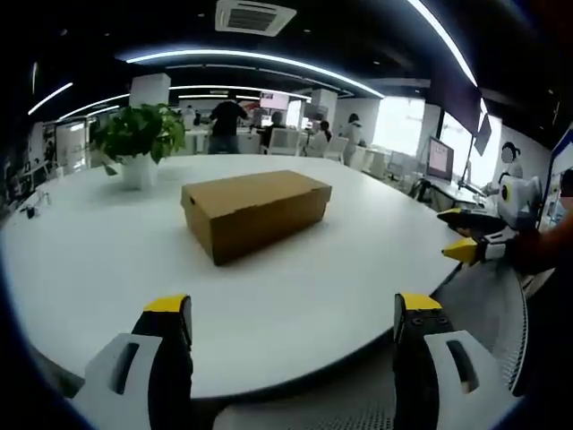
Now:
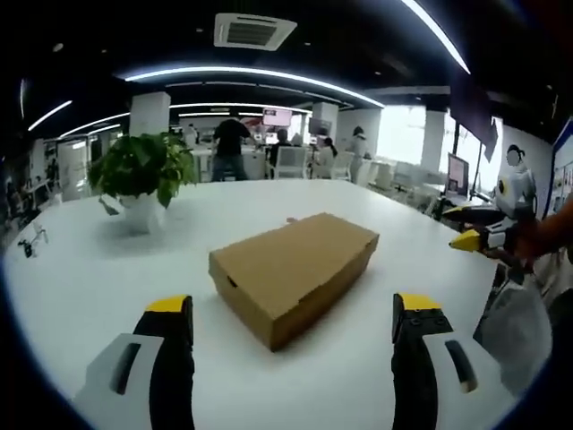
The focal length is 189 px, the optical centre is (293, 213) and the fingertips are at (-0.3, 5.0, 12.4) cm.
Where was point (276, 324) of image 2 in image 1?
[214, 227]
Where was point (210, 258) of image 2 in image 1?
[182, 190]
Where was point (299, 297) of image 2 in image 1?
[236, 208]
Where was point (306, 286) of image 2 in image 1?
[246, 204]
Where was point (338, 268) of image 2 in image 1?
[276, 198]
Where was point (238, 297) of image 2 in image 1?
[195, 214]
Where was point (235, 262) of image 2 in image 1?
[200, 190]
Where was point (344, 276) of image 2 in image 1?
[287, 211]
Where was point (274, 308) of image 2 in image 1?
[215, 213]
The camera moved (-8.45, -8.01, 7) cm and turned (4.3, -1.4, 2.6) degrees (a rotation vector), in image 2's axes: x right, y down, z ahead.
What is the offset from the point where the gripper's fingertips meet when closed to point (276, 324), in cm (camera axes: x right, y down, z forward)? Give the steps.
In image 1: (214, 227)
Lens distortion: too large to triangulate
Depth by eye ≈ 18.0 cm
Right of the camera ≈ -1.9 cm
Down from the camera ≈ 12.2 cm
From the fingertips = (right, down, depth) - fingertips = (-1.9, 12.2, 18.0) - (-0.3, 5.0, 12.4) = (-1.6, 7.2, 5.6) cm
Between the fingers? no
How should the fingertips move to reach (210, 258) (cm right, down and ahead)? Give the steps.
In image 1: (182, 190)
Lens distortion: too large to triangulate
Depth by eye ≈ 26.8 cm
Right of the camera ≈ -12.9 cm
Down from the camera ≈ 7.0 cm
From the fingertips = (right, down, depth) - fingertips = (-12.9, 7.0, 26.8) - (-0.3, 5.0, 12.4) = (-12.6, 2.0, 14.4) cm
Between the fingers? no
